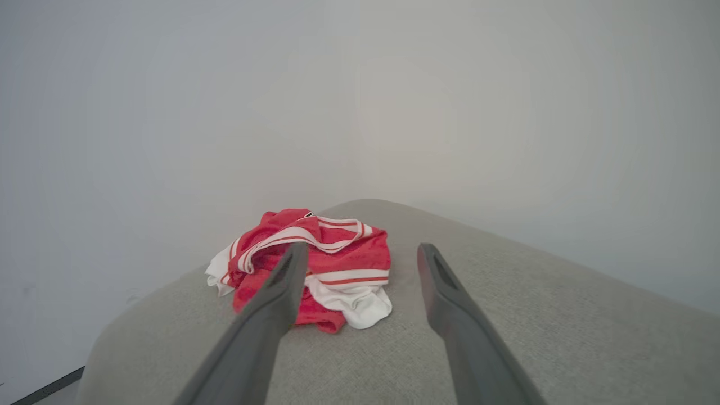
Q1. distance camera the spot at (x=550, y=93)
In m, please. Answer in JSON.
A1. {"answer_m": 0.37}

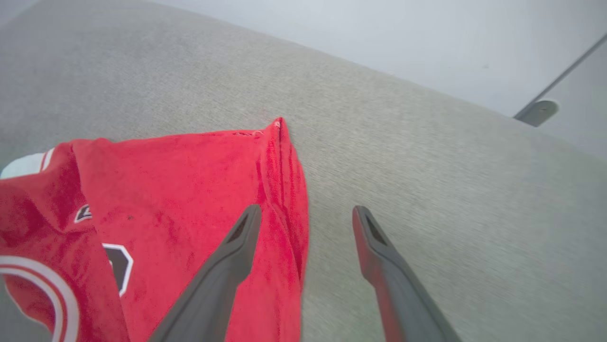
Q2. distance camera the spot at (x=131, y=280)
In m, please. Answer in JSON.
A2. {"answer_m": 0.18}

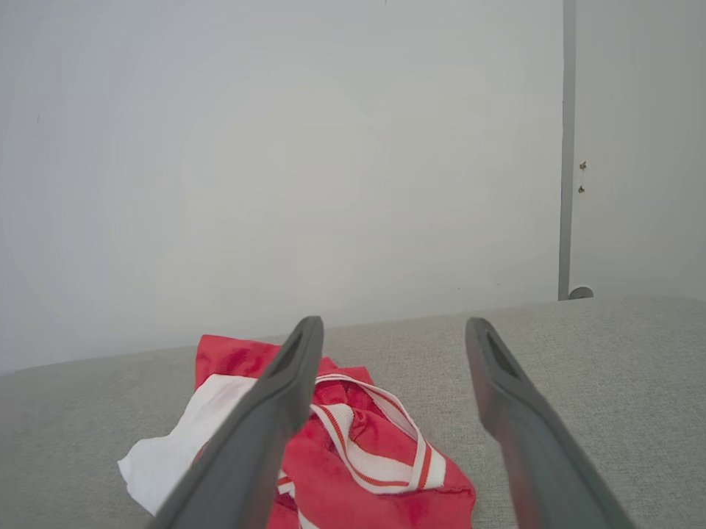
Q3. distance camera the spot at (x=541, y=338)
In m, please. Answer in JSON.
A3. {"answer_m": 0.36}

